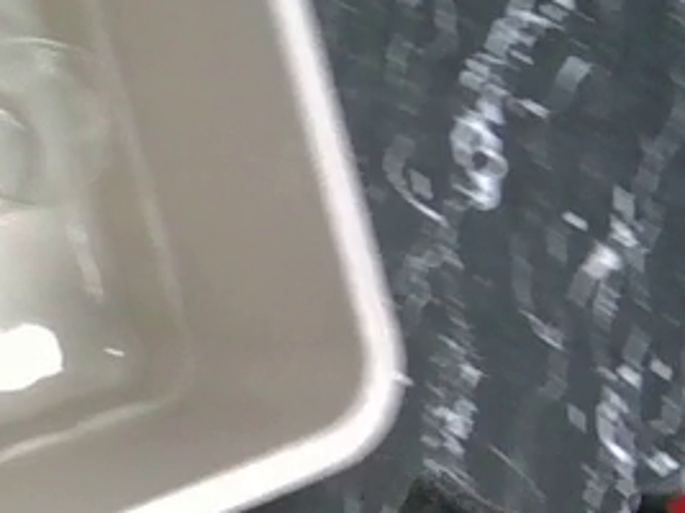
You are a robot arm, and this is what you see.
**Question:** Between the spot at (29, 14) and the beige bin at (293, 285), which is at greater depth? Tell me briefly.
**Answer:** My answer is the spot at (29, 14).

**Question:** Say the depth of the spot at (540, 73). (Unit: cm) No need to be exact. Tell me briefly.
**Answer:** Close to 58 cm.

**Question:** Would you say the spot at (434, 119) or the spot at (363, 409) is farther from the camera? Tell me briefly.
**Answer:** The spot at (434, 119) is further away.

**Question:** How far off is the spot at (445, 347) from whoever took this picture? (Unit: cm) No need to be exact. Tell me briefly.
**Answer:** 53 cm.

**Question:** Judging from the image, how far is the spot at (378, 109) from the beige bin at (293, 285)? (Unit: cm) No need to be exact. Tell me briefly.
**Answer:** Approximately 19 cm.

